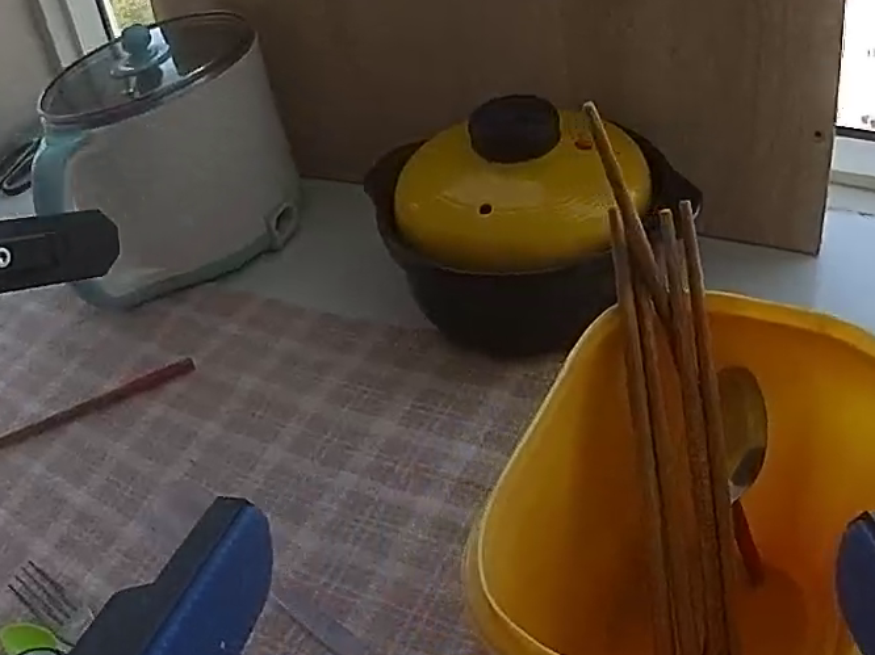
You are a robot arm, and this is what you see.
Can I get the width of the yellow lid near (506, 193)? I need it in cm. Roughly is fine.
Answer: That'd be about 12 cm.
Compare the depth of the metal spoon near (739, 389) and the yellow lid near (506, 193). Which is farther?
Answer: Probably the yellow lid.
